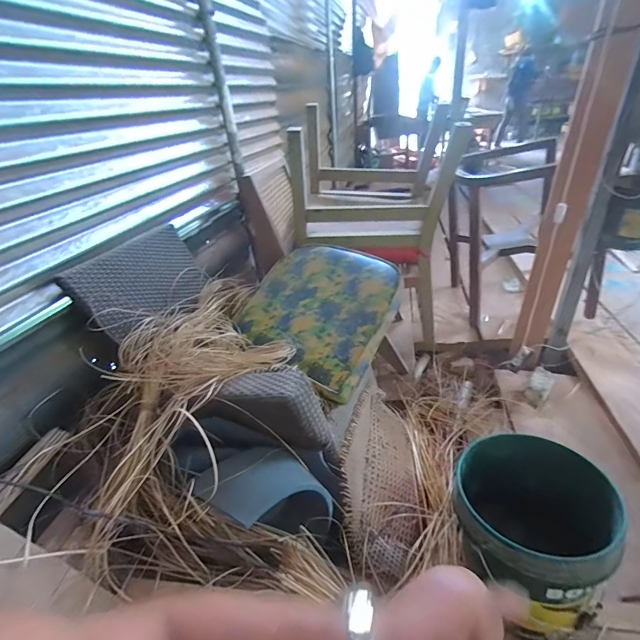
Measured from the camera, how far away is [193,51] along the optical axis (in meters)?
1.38

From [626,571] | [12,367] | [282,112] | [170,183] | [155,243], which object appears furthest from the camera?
[282,112]

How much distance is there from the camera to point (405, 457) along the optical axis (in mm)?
1058

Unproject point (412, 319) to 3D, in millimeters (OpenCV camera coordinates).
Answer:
(460, -4, 1783)

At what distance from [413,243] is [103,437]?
1.08 meters

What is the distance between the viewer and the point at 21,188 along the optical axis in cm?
78.6

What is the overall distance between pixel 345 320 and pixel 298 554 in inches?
21.10

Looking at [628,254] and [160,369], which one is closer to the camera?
[160,369]

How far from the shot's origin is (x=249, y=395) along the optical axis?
0.72 metres

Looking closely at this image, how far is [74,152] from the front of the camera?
89.9 centimetres

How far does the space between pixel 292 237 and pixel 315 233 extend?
0.292 feet

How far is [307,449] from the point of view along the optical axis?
30.95 inches

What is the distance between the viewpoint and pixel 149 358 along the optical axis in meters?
0.85

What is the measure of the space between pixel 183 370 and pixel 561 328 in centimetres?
136.4

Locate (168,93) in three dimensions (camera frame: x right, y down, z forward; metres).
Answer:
(-0.532, -0.795, 1.263)

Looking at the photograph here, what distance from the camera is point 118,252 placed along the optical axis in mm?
984

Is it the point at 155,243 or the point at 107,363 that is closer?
the point at 107,363

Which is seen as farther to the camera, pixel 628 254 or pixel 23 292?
pixel 628 254

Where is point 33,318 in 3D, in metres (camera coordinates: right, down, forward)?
(-0.626, -0.003, 0.787)

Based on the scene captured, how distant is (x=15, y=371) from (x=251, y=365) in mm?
479

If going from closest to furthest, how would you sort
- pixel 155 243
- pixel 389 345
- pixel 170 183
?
pixel 155 243 → pixel 170 183 → pixel 389 345

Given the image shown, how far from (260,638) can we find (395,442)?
2.545 ft

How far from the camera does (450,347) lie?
165.7cm
